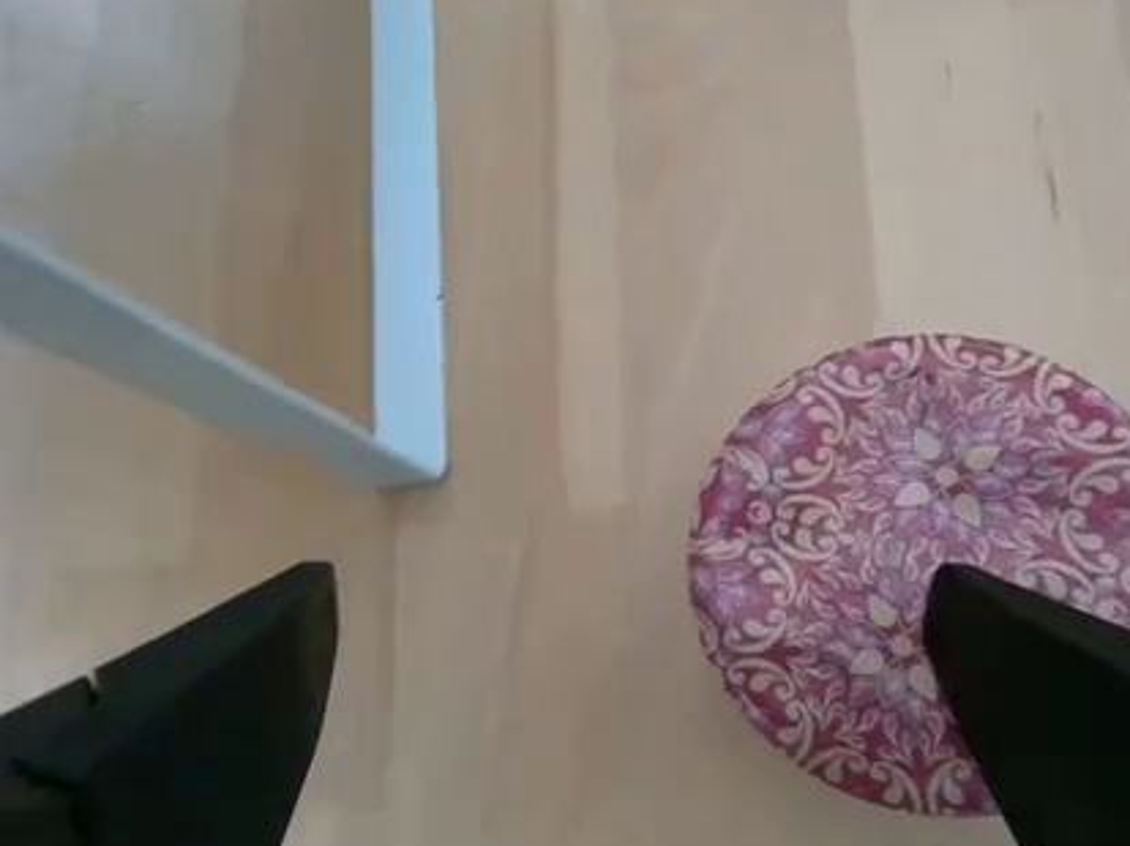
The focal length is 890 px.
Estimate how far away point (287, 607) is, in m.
0.091
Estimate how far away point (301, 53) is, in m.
0.183
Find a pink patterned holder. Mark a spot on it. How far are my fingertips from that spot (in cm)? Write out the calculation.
Where the fingertips would meet: pixel (648, 611), depth: about 10.9 cm
Pink patterned holder: pixel (934, 451), depth: about 11.5 cm
Forward = object depth - fingertip depth = 11.5 - 10.9 = 0.6 cm
Right of the fingertips: about 3.8 cm
Down from the fingertips: about -2.0 cm
Straight-line distance = sqrt(forward^2 + right^2 + down^2) = sqrt(0.6^2 + 3.8^2 + (-2.0)^2) = 4.3 cm
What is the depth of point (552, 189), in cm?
16.2
